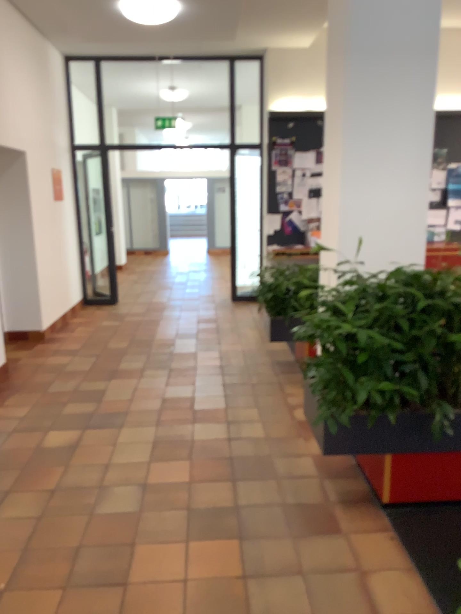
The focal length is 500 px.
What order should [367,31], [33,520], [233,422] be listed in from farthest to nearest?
[233,422]
[367,31]
[33,520]

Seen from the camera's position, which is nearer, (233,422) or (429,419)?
(429,419)

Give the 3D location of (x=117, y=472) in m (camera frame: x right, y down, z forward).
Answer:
(-0.66, 1.02, 2.97)

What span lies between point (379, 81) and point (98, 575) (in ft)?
10.3

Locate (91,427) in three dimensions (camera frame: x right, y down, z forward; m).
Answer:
(-0.98, 0.90, 3.56)

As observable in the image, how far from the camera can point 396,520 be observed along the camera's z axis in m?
2.51

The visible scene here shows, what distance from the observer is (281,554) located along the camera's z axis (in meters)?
2.28

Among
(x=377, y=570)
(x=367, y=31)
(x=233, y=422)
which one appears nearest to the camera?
(x=377, y=570)

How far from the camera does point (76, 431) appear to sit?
3484 mm

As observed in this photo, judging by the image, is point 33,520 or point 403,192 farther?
point 403,192

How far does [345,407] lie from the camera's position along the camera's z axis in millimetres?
2447

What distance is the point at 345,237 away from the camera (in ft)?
10.9

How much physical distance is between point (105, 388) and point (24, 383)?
74 cm

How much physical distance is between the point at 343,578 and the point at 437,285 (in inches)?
55.4

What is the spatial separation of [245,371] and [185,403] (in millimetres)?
792

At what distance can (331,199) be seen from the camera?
3.29 meters

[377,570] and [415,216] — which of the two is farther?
[415,216]

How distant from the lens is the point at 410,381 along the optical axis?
246 cm

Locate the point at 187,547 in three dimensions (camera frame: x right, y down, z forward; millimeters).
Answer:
(-197, 1151, 2338)

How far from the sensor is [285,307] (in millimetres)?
4477

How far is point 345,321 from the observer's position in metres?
2.55

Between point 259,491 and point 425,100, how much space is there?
2.57 meters

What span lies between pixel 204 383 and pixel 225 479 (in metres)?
1.47
